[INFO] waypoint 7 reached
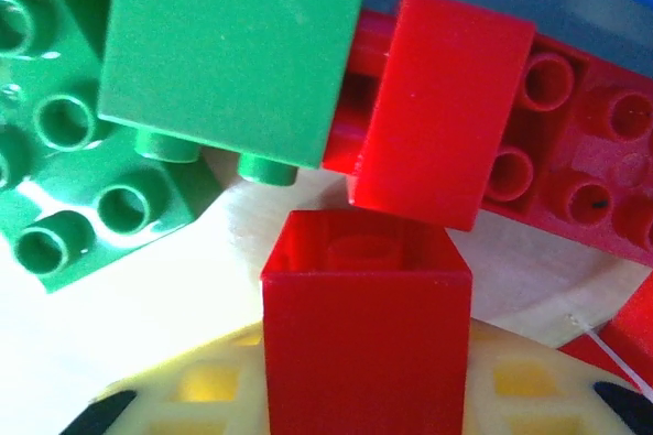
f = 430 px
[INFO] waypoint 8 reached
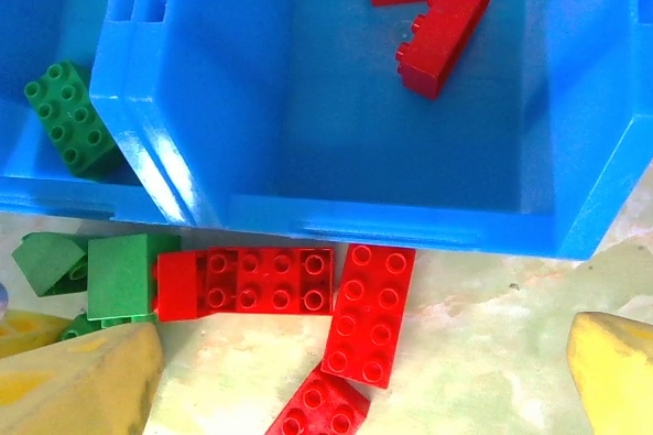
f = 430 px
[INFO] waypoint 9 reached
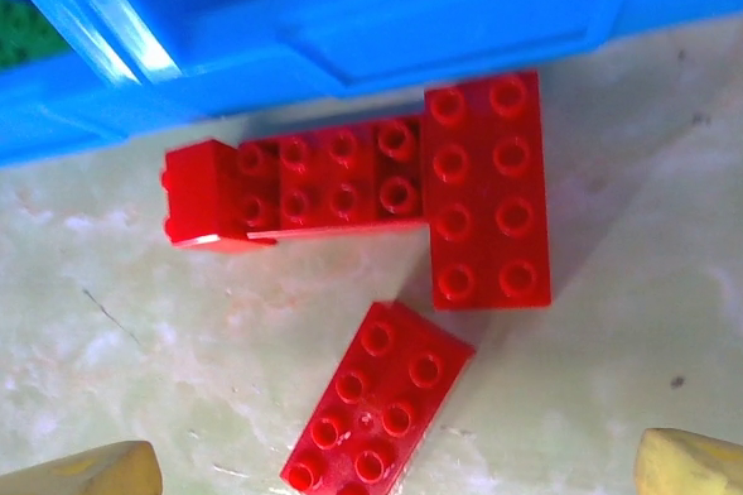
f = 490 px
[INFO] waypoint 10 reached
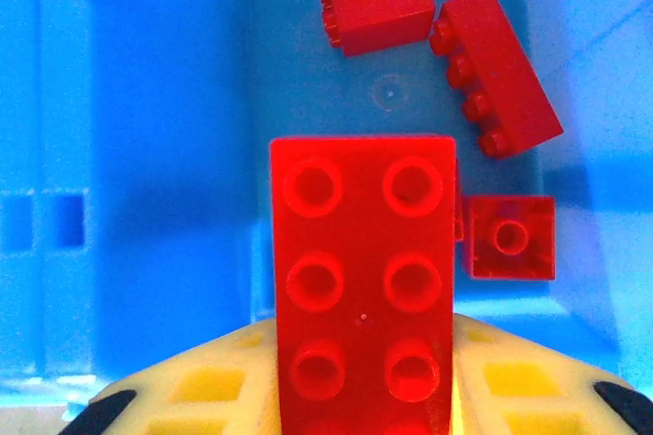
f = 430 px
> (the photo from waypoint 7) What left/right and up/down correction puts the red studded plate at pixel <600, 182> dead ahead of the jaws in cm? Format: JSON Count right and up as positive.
{"right_cm": 4.0, "up_cm": 4.0}
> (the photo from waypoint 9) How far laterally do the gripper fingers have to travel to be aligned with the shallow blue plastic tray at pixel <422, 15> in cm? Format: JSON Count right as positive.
{"right_cm": 0.6}
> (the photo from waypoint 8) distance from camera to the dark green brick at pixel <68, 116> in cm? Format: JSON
{"answer_cm": 23.3}
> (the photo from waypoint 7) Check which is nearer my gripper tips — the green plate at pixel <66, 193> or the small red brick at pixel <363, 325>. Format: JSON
{"answer": "small red brick"}
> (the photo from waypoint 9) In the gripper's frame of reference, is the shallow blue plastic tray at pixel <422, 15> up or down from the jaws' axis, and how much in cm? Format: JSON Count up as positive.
{"up_cm": 7.7}
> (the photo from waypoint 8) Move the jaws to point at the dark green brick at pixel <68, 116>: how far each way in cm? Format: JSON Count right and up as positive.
{"right_cm": -15.9, "up_cm": 0.2}
